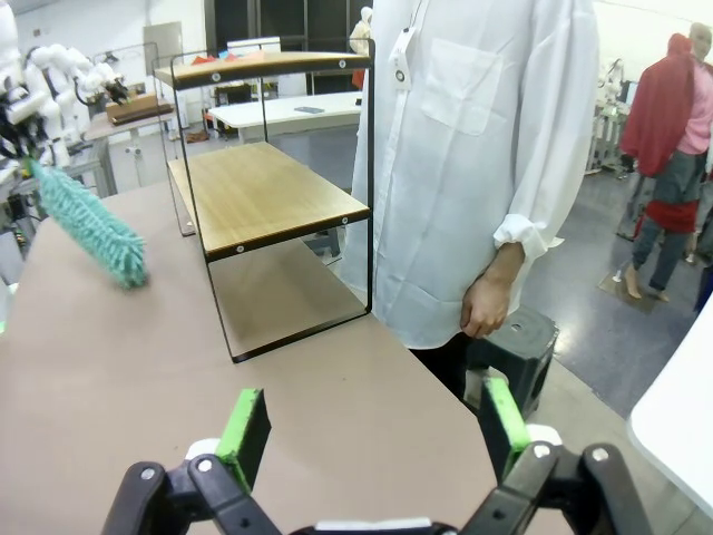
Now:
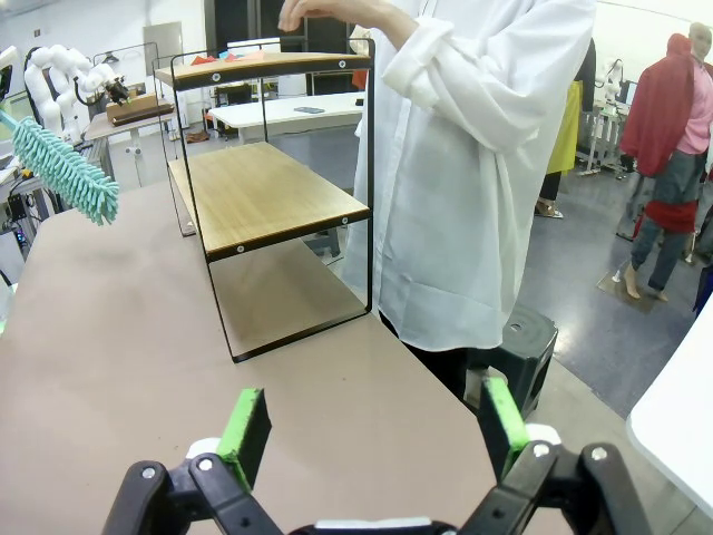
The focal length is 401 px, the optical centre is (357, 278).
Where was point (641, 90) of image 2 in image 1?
[641, 90]
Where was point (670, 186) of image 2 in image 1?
[670, 186]
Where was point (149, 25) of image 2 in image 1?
[149, 24]
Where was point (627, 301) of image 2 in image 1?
[628, 301]
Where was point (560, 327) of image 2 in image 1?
[561, 327]
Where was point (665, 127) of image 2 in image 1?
[665, 127]
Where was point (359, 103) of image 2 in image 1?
[358, 102]
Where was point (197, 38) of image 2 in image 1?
[197, 38]
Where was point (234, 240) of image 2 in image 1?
[234, 240]
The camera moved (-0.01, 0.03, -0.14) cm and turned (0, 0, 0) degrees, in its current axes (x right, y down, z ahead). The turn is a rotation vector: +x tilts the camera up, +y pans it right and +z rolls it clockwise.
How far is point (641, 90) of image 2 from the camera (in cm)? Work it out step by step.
Same point in image 1: (641, 90)
Lens distortion: too large to triangulate
Depth by eye ~ 144.6 cm
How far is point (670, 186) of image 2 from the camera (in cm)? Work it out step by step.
Same point in image 1: (670, 186)
Lens distortion: too large to triangulate
Depth by eye ~ 158.9 cm
